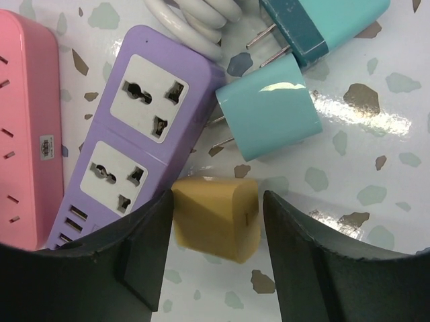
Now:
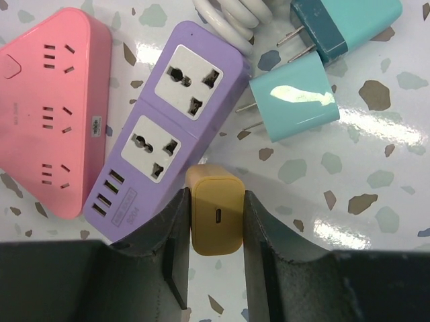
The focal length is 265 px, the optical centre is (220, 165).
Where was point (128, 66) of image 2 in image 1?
[80, 76]
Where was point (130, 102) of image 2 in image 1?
[86, 117]
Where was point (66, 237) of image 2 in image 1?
hidden
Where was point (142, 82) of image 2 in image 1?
[97, 94]
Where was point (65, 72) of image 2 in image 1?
[1, 86]
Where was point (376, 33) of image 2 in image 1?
[360, 29]
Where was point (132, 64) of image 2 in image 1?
[84, 74]
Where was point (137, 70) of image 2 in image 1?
[90, 80]
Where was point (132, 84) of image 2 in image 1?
[86, 97]
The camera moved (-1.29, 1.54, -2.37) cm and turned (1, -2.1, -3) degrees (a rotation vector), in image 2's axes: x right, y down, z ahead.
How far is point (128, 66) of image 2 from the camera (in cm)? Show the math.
Match in image 1: (80, 76)
Lens distortion: small
Without the rotation = (80, 76) rotated by (-1, 2.1, 3) degrees = (98, 76)
Shift in x = 98 - 128 = -30 px
Pixels from centre = 98 - 220 = -122 px
Depth = (focal length * move right - pixels from centre * move ahead) / shift = (265 * (-1.29) - (-122) * (-2.37)) / (-30) = (-341.85 - 289.14) / (-30) = -630.99 / (-30) = 21.0 cm
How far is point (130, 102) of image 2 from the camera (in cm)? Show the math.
Match in image 1: (86, 117)
Lens distortion: small
Without the rotation = (86, 117) rotated by (-1, 2.1, 3) degrees = (101, 116)
Shift in x = 101 - 130 = -29 px
Pixels from centre = 101 - 220 = -119 px
Depth = (focal length * move right - pixels from centre * move ahead) / shift = (265 * (-1.29) - (-119) * (-2.37)) / (-29) = (-341.85 - 282.03) / (-29) = -623.88 / (-29) = 21.5 cm
